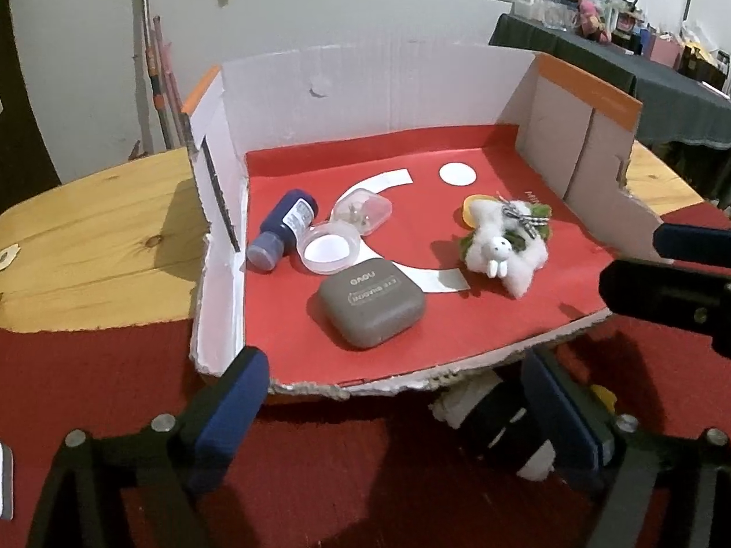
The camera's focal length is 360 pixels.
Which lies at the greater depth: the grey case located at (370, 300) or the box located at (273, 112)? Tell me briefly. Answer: The box is farther.
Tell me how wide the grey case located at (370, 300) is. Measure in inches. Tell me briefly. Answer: I'd put it at 1.8in.
